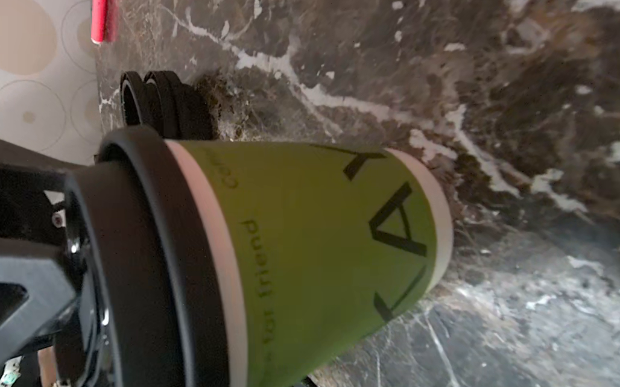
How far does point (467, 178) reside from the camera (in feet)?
0.497

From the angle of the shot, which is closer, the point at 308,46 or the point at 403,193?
the point at 403,193

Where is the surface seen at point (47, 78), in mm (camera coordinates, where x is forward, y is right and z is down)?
(572, -408, -168)

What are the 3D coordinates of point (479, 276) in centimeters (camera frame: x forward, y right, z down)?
(15.3, 5.7, 2.7)

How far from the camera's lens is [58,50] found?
1.882 ft

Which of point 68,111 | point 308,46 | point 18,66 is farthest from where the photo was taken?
point 68,111

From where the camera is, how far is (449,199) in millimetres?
157

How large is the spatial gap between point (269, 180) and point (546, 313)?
95 millimetres

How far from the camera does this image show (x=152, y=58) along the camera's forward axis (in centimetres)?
36.9

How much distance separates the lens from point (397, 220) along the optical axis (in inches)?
5.37

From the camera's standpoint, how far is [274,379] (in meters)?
0.105

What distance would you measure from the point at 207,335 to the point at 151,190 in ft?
0.111

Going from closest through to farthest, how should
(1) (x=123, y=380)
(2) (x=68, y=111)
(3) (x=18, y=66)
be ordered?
(1) (x=123, y=380)
(3) (x=18, y=66)
(2) (x=68, y=111)

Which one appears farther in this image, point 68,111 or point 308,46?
point 68,111

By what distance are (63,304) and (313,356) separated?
74 mm

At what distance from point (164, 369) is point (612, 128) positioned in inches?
4.98

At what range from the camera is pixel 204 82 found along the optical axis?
293 mm

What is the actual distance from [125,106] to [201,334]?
275mm

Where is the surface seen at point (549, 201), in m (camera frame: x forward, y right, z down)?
(0.133, 0.069, 0.002)

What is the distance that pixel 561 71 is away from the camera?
0.127m

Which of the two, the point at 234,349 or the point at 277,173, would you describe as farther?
the point at 277,173

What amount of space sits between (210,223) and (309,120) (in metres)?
0.126

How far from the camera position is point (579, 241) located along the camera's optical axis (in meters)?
0.129
